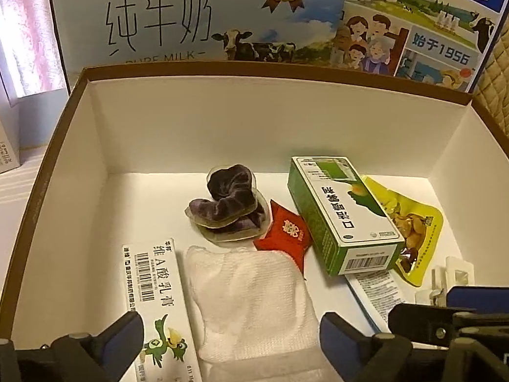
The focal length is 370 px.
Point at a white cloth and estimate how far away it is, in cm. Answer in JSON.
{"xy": [253, 305], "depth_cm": 21.7}
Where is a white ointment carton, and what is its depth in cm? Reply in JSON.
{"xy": [165, 310], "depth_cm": 23.0}
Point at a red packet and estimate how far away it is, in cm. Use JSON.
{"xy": [287, 232], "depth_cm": 27.4}
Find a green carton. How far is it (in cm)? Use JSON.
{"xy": [345, 212], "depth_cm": 26.0}
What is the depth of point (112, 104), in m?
0.264
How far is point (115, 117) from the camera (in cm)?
27.5
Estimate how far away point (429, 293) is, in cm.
26.7
